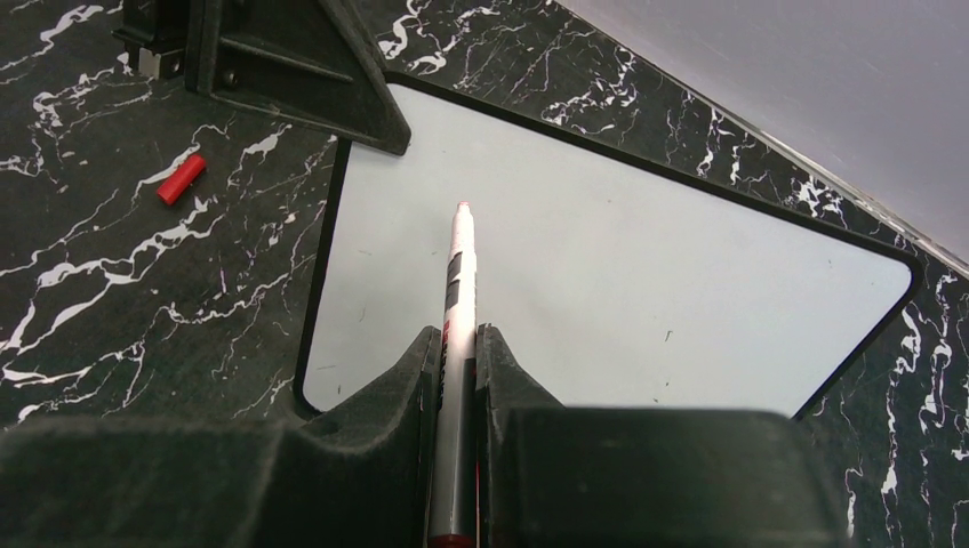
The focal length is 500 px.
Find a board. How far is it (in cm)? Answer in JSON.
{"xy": [549, 263], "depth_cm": 24.9}
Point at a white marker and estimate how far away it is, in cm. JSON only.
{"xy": [457, 274], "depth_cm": 16.0}
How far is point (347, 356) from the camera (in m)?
0.281
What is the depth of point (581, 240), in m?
0.242
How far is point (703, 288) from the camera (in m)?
0.255
